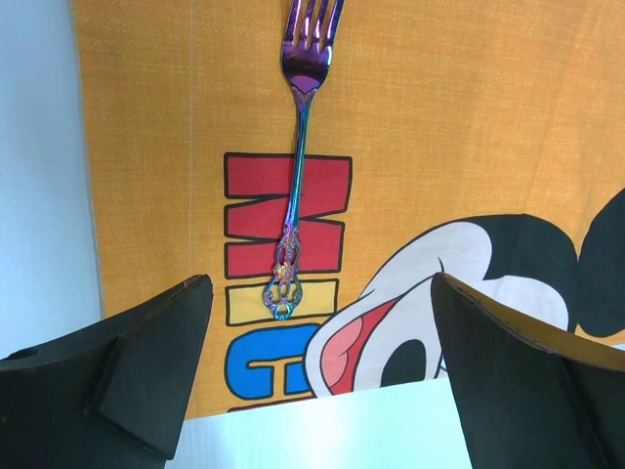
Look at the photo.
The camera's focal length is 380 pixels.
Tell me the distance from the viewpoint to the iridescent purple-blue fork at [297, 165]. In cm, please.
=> 21.2 cm
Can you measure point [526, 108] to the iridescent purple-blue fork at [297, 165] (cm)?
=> 15.9 cm
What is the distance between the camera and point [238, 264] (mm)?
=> 226 mm
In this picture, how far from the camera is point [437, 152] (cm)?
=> 24.1 cm
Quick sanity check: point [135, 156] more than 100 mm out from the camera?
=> Yes
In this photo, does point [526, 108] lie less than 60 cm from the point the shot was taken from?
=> Yes
